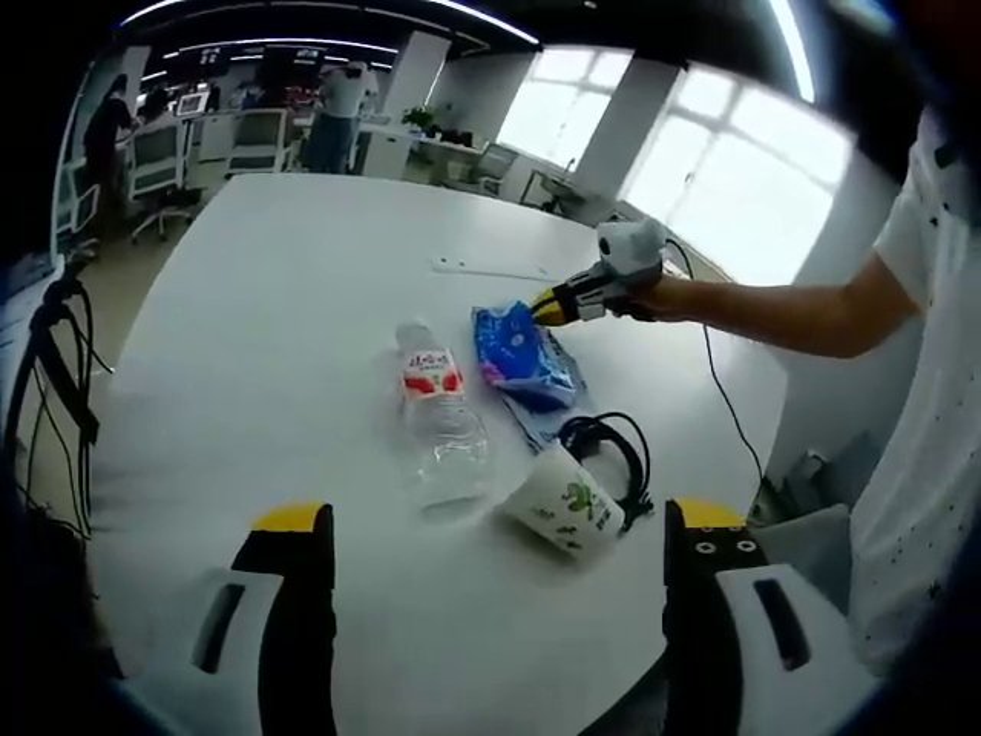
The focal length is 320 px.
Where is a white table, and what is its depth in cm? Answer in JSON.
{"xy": [278, 322], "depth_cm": 28.9}
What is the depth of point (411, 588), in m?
0.17
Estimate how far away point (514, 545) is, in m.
0.22
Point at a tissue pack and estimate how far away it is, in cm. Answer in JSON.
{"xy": [524, 356], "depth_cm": 35.3}
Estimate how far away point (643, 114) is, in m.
2.15
